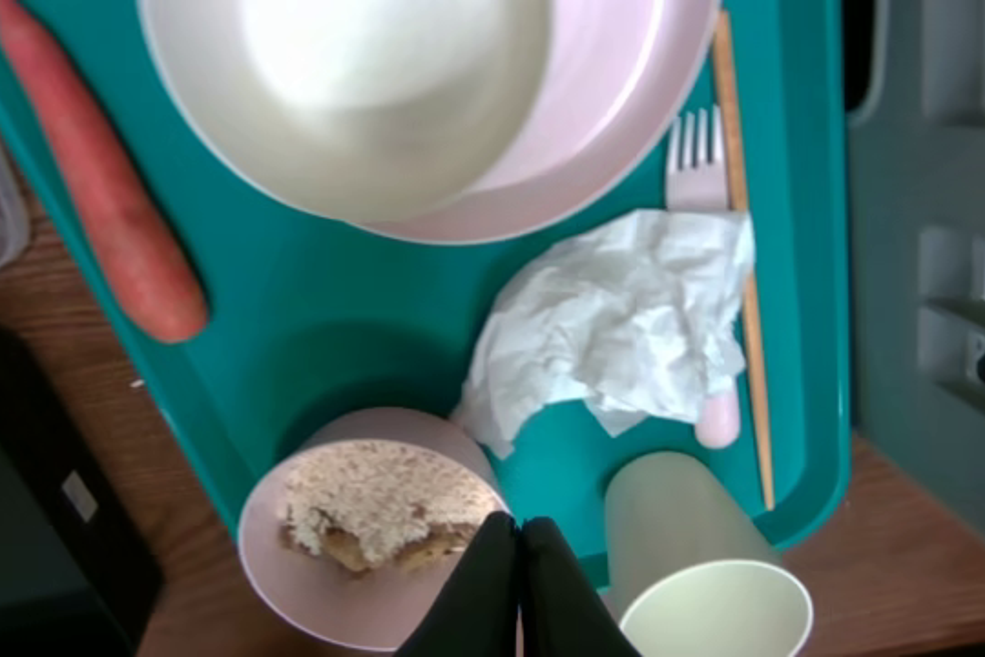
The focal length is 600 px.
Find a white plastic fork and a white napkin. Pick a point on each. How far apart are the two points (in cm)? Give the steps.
White plastic fork: pixel (695, 156), depth ≈ 23.5 cm
White napkin: pixel (606, 331), depth ≈ 23.6 cm
Offset in the image plane ≈ 7.8 cm
Depth offset = 23.6 − 23.5 = 0.1 cm
Total distance = √(offset in the image plane² + depth offset²) = √(7.8² + 0.1²) = 7.8 cm
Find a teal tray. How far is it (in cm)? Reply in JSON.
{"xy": [327, 340], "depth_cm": 26.4}
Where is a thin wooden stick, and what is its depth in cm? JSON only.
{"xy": [725, 53], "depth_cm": 22.1}
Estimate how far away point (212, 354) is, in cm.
26.4
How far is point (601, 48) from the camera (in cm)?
21.6
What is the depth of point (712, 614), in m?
0.26
